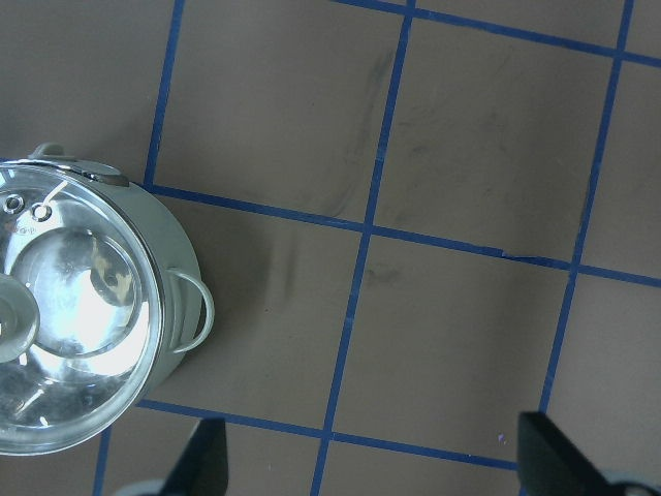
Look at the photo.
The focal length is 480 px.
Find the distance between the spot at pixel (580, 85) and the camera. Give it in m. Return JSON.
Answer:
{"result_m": 0.520}
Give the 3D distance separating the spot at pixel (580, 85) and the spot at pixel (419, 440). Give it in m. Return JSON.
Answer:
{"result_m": 0.434}
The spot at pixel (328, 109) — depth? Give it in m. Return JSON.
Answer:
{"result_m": 0.516}
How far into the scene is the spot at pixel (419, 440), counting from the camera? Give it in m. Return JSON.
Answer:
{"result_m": 0.543}
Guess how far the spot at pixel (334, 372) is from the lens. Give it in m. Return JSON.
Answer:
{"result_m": 0.536}
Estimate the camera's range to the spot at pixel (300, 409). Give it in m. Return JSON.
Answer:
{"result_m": 0.538}
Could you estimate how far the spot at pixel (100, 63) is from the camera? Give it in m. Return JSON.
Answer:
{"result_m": 0.507}
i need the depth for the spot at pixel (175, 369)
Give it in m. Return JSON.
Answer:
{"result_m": 0.532}
